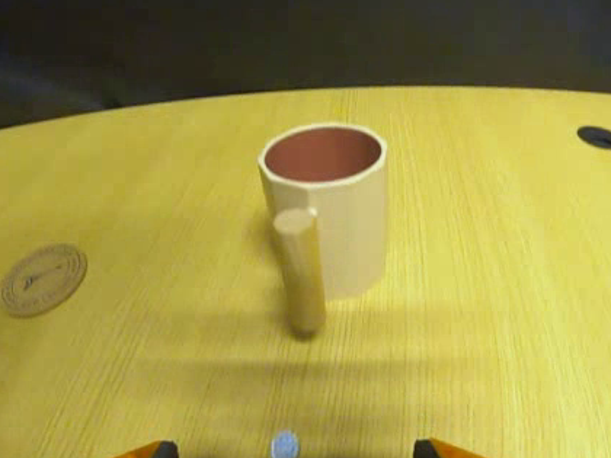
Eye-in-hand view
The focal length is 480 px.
[INFO] camera range to the spot at 418,371 (m): 0.250
[INFO] the spot at 53,348 distance from lens (m): 0.295
[INFO] closer one (the spot at 69,281, the spot at 245,34): spot at 69,281
[INFO] the spot at 403,208 distance from lens (m): 0.378
